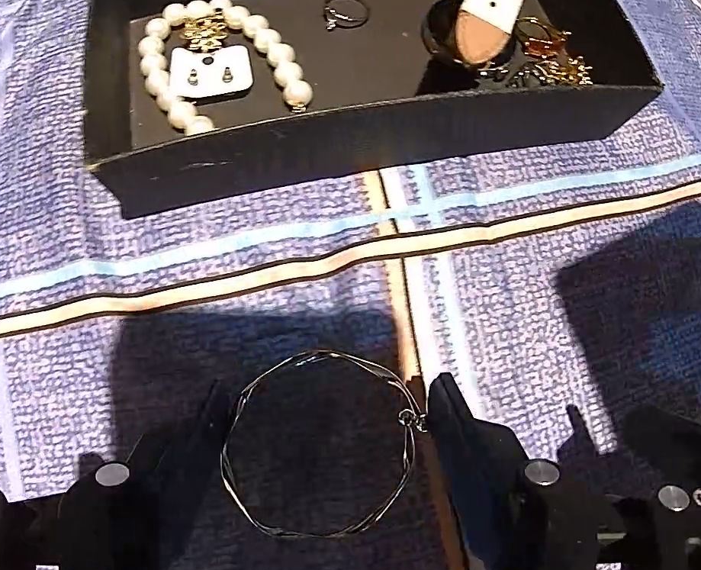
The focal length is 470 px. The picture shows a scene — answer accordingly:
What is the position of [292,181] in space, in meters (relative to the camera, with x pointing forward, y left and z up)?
(0.151, 0.019, 0.034)

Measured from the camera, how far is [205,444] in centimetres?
9.0

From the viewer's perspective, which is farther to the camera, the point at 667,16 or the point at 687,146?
the point at 667,16

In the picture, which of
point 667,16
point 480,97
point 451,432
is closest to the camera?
point 451,432

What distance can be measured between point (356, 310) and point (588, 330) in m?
0.084

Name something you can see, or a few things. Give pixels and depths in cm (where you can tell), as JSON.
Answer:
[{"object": "thin silver bangle", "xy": [323, 444]}, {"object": "pearl necklace", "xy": [154, 63]}, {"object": "ring", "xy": [348, 11]}, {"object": "white-strapped watch", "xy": [491, 5], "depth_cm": 11.7}, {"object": "black tray", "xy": [369, 131], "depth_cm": 13.1}, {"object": "earring card", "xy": [213, 74], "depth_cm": 15.4}]

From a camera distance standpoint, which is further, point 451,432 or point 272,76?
point 272,76

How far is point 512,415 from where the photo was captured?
143mm

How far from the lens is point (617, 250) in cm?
16.0

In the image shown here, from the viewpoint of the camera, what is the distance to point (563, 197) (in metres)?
0.162

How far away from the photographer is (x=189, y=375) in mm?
136

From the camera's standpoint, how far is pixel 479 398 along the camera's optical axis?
144mm

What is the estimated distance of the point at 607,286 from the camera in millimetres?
157

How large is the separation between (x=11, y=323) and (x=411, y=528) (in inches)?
5.84

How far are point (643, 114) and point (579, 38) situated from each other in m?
0.045

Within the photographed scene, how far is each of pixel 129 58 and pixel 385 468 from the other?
0.579 ft

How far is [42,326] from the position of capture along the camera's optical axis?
0.435 ft

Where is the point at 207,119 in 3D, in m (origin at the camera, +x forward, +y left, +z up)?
(0.149, 0.049, 0.057)
